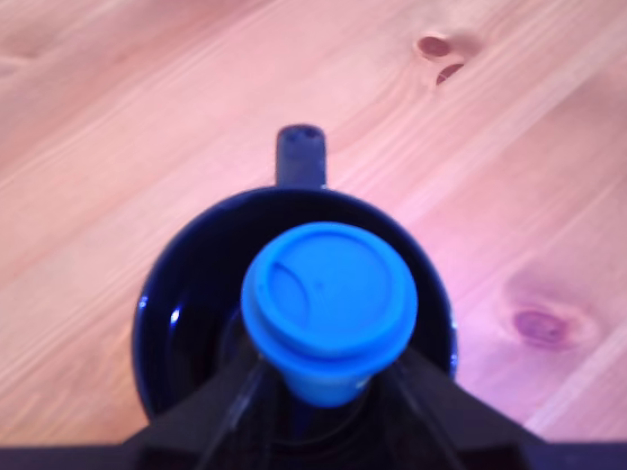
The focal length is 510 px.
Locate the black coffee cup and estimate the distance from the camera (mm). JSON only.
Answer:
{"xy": [167, 330], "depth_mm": 140}

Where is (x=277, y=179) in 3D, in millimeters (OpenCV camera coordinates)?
(-11, -17, 151)

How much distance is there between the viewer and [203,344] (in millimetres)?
157

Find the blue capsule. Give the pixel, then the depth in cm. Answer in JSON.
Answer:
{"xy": [329, 303], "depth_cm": 9.9}

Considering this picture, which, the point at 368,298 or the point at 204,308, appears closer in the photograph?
the point at 368,298

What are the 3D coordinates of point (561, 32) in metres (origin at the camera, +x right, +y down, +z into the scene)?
(0.133, -0.109, 0.276)

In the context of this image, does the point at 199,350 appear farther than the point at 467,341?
No

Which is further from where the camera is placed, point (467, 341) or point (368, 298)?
point (467, 341)

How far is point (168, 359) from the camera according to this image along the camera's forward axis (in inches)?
5.46

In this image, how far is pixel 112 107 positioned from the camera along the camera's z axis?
9.86 inches

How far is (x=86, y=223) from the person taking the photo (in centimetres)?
23.2

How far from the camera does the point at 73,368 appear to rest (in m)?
0.212

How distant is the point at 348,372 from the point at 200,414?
2.7cm

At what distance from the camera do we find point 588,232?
0.792ft

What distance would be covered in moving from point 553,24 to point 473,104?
0.070 meters

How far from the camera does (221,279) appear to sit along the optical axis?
15.6 centimetres

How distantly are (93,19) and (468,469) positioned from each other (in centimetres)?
28.0

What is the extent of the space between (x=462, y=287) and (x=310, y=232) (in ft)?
0.465

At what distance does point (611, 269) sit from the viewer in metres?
0.236
